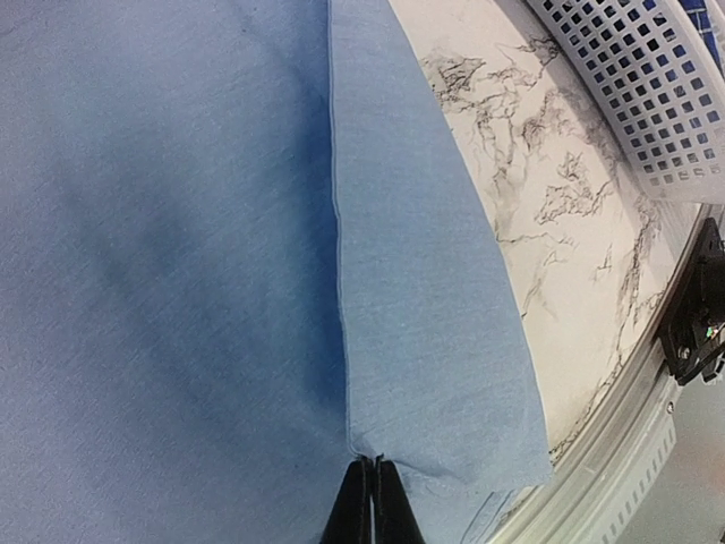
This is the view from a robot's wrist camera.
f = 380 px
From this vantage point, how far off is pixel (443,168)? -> 16.7 centimetres
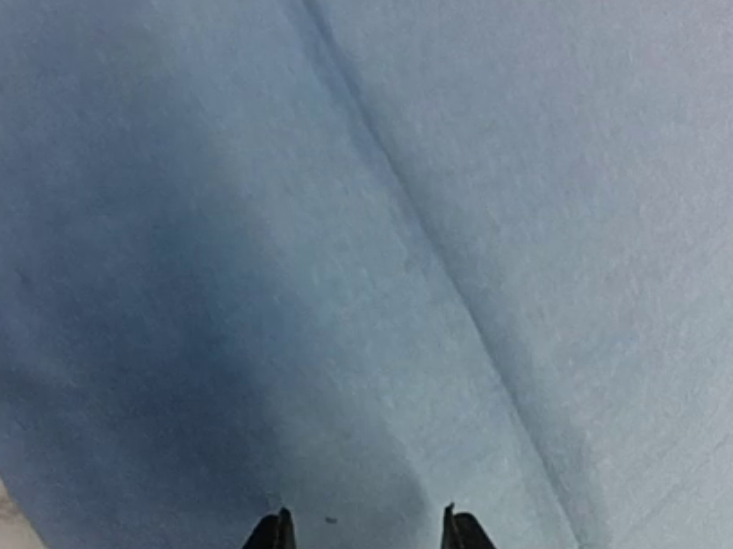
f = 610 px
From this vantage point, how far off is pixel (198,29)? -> 9.0 centimetres
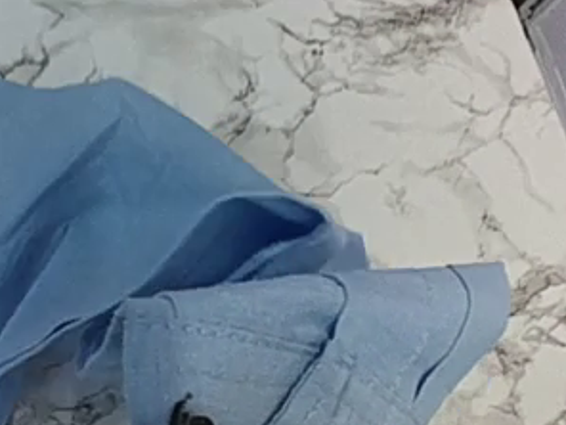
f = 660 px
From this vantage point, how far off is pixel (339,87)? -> 35.0 centimetres
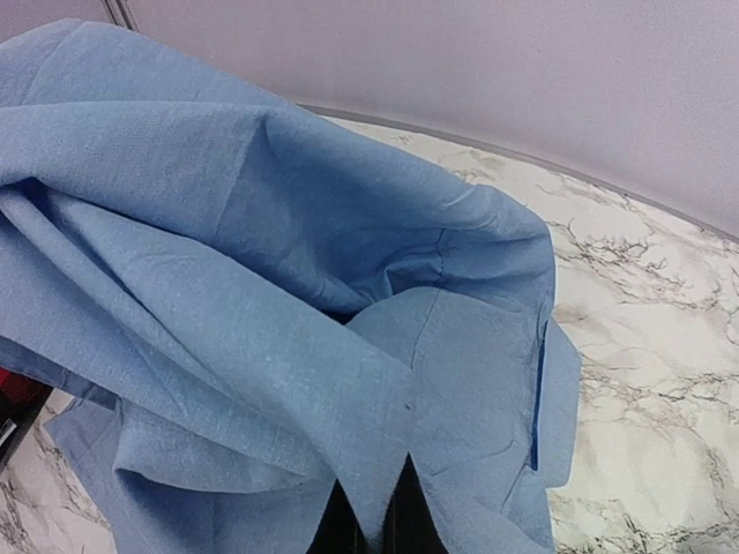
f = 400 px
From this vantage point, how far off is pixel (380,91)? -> 47.3 centimetres
